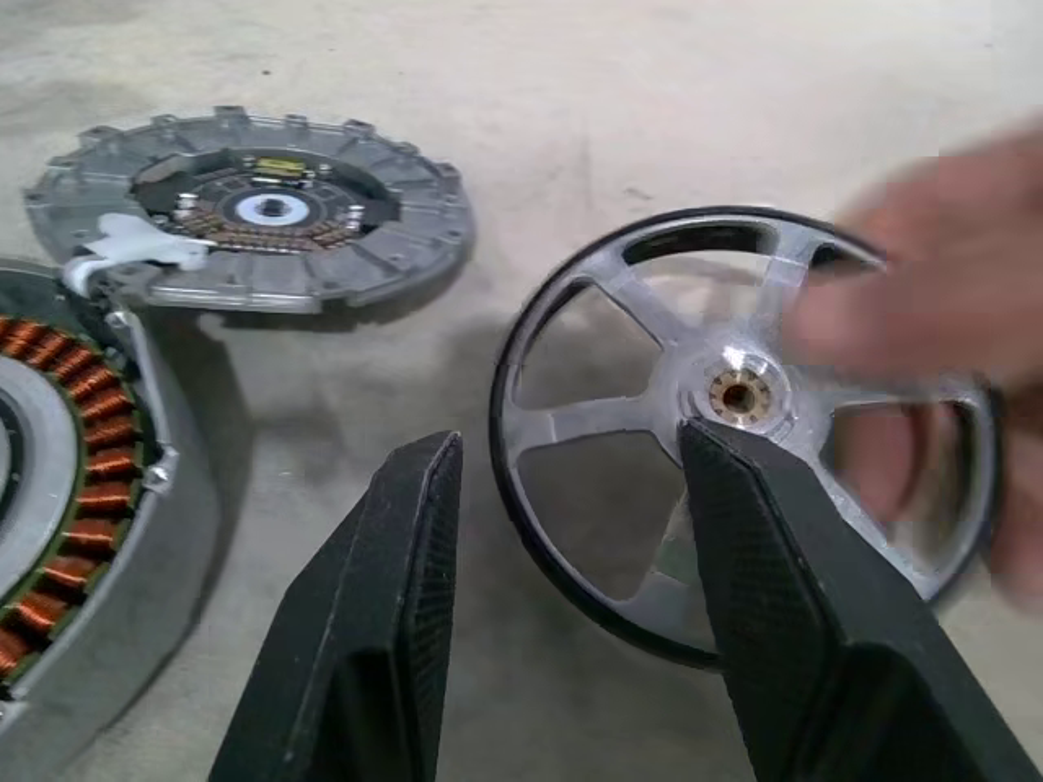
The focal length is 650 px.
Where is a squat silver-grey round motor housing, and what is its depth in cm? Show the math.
Location: (110, 517)
Opposite edges: (110, 302), (110, 722)
Size in the image = 722 - 302 = 420 px
Actual size ≈ 7.1 cm
Depth = focal length · actual size / size in the image = 650 · 7.1 / 420 = 11.0 cm
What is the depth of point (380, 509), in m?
0.072
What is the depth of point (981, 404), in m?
0.109
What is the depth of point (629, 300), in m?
0.118
